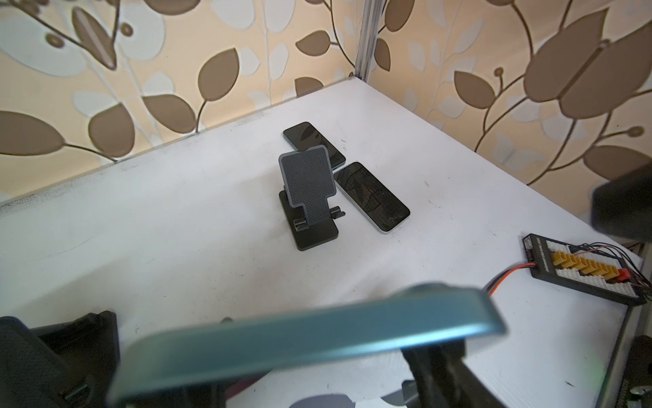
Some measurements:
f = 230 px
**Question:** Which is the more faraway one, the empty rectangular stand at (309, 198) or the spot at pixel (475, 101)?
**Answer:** spot at pixel (475, 101)

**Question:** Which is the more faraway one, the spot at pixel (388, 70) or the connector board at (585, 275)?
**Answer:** spot at pixel (388, 70)

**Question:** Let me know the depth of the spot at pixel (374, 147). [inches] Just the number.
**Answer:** 19.7

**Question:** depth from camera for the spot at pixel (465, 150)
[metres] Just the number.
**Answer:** 0.512

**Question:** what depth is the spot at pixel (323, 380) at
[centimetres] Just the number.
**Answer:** 25.6

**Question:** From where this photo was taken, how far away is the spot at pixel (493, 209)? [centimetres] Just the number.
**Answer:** 41.7

